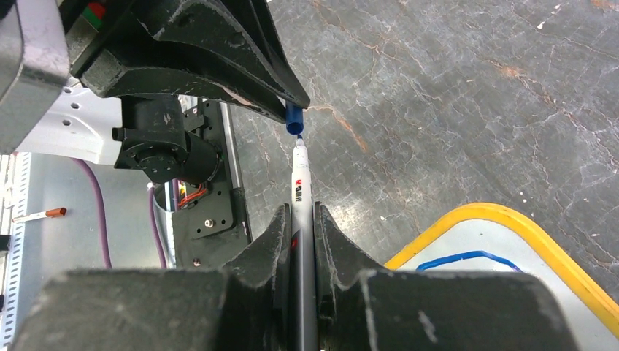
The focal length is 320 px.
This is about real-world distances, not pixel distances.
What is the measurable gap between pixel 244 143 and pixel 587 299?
385mm

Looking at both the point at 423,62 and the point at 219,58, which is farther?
the point at 423,62

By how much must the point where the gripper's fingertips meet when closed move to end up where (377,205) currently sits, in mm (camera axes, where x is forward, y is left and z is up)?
(193, -77, -15)

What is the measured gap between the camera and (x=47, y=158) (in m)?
0.606

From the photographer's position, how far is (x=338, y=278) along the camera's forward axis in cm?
6.7

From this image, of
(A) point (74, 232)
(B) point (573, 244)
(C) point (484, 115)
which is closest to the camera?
(B) point (573, 244)

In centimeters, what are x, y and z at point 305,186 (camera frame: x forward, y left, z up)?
(15.0, 0.1, -0.4)

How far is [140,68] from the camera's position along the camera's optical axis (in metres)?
0.125

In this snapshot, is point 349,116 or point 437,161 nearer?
point 437,161

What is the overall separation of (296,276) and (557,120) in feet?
1.043

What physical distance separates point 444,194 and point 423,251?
0.185 m

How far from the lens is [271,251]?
0.089 m

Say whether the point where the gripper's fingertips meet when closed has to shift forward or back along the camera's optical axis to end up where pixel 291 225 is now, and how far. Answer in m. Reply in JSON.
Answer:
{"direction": "back", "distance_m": 0.022}

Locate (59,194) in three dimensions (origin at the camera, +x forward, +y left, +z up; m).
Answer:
(0.563, 0.448, -0.032)

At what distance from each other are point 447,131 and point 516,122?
0.064 meters

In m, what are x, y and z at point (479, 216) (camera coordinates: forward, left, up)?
(0.129, -0.070, -0.016)

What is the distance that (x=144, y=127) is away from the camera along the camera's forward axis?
307mm

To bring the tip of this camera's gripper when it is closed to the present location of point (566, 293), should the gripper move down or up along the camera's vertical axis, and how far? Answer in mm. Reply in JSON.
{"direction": "down", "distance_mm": 24}

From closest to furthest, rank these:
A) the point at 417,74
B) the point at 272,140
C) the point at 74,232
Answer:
the point at 417,74 → the point at 272,140 → the point at 74,232

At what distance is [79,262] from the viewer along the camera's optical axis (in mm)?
500

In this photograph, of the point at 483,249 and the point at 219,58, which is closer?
the point at 483,249

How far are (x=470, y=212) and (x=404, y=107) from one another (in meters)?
0.249

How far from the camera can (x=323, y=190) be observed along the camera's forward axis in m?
0.371

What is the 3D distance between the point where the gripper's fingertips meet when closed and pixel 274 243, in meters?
0.054

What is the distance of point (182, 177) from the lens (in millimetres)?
384

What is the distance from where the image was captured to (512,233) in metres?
0.120

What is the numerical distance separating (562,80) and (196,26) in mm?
344
